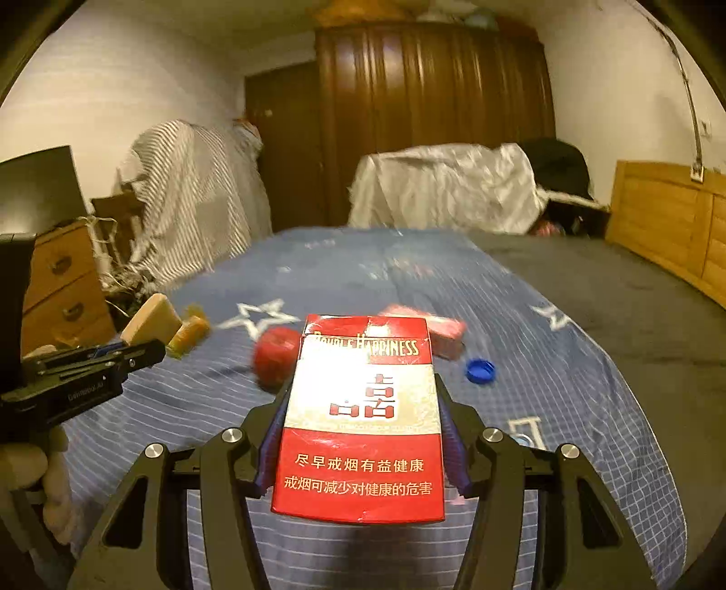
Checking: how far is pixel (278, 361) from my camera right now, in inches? Approximately 11.4 in
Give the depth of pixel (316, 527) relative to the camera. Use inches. Approximately 6.1 in
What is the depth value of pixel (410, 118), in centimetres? Approximately 166.3 cm
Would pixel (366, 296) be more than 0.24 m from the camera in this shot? Yes
